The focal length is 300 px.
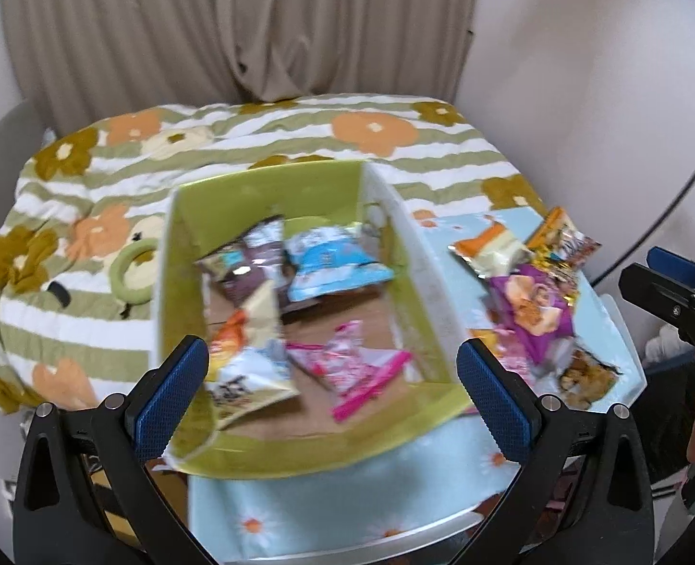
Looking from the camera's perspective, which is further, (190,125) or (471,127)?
(471,127)

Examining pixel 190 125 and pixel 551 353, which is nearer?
pixel 551 353

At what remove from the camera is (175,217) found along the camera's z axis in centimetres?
28.6

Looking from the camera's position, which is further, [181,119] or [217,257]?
[181,119]

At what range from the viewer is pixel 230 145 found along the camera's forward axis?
0.835 metres

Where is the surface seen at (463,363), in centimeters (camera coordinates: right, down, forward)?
(4.5, 3.2, 10.7)

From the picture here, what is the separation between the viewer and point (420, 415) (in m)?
0.225

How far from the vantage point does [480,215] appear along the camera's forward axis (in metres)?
0.516

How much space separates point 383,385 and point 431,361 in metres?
0.055

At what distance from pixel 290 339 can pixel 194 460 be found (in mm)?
192

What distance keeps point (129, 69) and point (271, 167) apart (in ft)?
3.945

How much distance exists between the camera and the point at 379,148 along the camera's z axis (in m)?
0.888

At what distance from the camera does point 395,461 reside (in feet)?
0.918

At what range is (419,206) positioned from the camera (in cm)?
76.7

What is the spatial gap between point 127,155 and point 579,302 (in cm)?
130.9

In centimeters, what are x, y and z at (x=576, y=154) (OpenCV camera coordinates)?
(81.0, -41.6, 72.6)

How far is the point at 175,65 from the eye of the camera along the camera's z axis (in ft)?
2.763

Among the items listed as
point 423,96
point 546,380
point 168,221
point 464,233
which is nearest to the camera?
point 168,221

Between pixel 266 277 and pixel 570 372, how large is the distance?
377 millimetres

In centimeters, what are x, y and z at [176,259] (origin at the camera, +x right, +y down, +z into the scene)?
(-18.0, -2.2, 27.5)

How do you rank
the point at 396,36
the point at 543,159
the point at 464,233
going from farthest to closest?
the point at 396,36
the point at 543,159
the point at 464,233

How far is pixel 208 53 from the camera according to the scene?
87.8 centimetres

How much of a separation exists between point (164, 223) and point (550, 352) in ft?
1.542
